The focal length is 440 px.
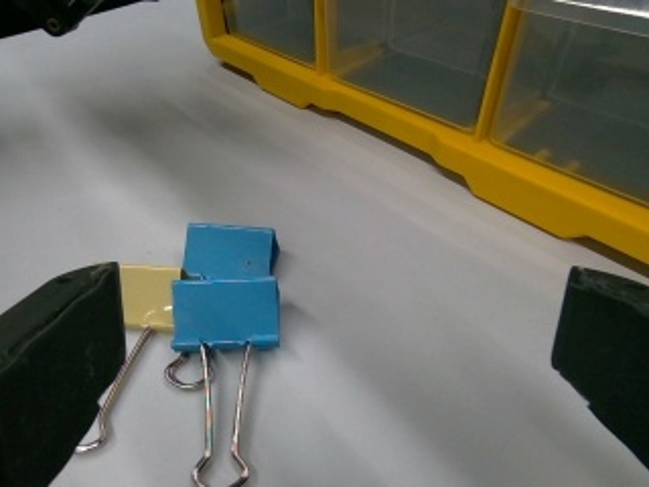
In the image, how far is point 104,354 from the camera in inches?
2.99

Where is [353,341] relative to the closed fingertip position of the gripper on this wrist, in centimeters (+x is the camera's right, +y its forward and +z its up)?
(1.1, 6.7, -3.3)

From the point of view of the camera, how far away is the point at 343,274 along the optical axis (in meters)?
0.20

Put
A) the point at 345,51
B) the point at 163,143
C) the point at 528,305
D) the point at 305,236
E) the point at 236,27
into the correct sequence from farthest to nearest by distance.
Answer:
the point at 236,27 → the point at 163,143 → the point at 345,51 → the point at 305,236 → the point at 528,305

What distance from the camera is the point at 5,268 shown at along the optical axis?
0.22m

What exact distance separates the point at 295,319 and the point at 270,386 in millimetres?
32

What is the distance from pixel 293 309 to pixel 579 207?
13.4 cm

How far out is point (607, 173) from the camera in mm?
200

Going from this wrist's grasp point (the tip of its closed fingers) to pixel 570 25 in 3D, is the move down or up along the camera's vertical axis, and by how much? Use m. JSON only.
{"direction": "up", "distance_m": 0.092}

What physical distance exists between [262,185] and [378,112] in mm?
82

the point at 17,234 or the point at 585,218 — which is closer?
the point at 585,218

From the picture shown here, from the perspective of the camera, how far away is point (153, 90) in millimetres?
353

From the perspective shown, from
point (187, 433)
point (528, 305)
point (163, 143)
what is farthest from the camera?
point (163, 143)

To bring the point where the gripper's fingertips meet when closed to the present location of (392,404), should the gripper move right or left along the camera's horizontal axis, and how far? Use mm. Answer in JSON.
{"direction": "right", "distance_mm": 23}

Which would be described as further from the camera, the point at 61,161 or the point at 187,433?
the point at 61,161

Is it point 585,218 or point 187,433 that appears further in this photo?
point 585,218

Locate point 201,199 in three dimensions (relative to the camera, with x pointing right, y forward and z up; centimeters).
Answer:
(-7.1, 24.9, 2.5)

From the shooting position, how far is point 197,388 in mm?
167

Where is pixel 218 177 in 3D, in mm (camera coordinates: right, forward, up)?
(-65, 263, 40)

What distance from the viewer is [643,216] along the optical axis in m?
0.19

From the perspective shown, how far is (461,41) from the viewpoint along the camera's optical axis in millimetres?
214

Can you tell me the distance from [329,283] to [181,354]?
7.1 centimetres

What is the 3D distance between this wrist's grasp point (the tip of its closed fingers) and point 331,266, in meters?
0.10

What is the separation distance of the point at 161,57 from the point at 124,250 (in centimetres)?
25.6

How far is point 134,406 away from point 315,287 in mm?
88

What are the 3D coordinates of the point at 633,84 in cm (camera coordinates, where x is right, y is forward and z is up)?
(11.7, 17.5, 6.1)

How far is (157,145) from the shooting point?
293mm
